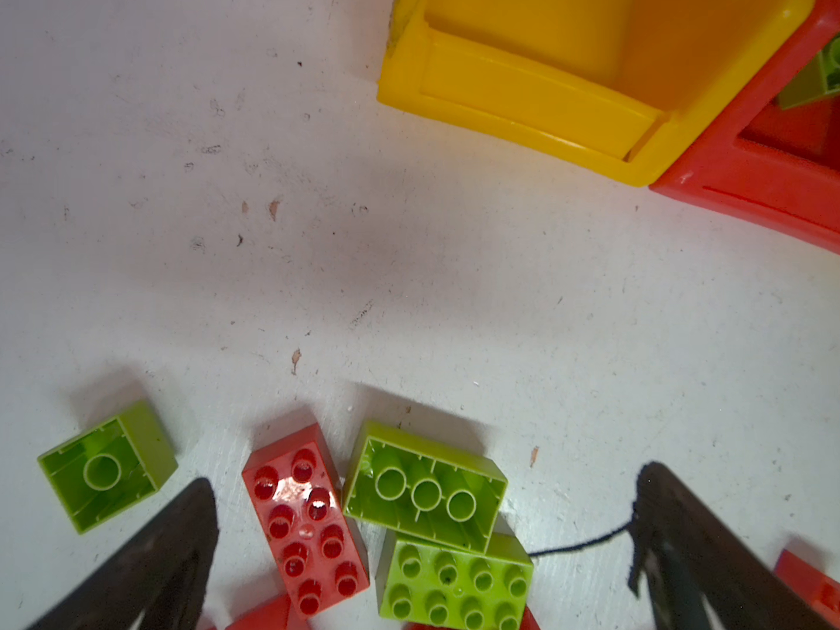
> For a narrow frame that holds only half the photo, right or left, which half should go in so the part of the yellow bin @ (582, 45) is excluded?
left
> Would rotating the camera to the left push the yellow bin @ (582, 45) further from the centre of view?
yes
